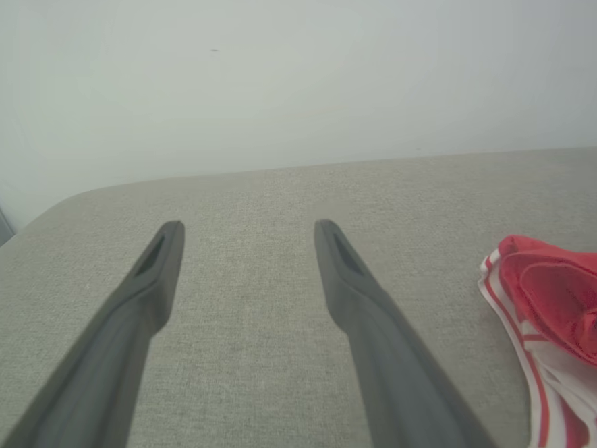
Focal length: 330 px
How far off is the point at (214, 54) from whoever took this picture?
57.7 centimetres.
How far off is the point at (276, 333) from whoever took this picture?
24.1 centimetres.
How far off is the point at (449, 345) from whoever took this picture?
22.8 centimetres.
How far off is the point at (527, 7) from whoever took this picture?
55.9 centimetres.
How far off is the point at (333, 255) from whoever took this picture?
9.0 centimetres.
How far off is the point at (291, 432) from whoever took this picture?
19.1 centimetres.
